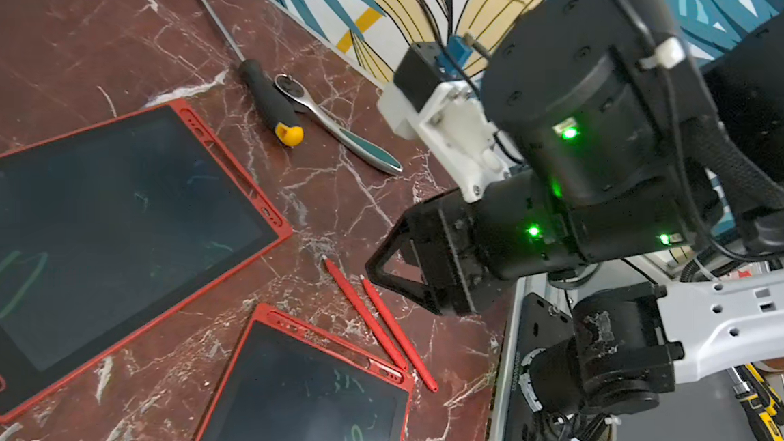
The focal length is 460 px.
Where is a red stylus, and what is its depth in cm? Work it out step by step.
Location: (380, 306)
Edge pixels: (362, 277), (436, 391)
Size in the image = √((436 - 362)² + (391 - 277)²) = 136 px
True size ≈ 11.6 cm
Depth = focal length × true size / size in the image = 460 × 11.6 / 136 = 39.2 cm
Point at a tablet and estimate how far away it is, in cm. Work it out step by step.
Location: (39, 252)
Edge pixels: (10, 152), (131, 337)
Size in the image = √((131 - 10)² + (337 - 152)²) = 221 px
True size ≈ 14.3 cm
Depth = focal length × true size / size in the image = 460 × 14.3 / 221 = 29.8 cm
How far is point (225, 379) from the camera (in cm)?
32.0
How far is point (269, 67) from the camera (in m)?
0.466
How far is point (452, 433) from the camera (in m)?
0.403
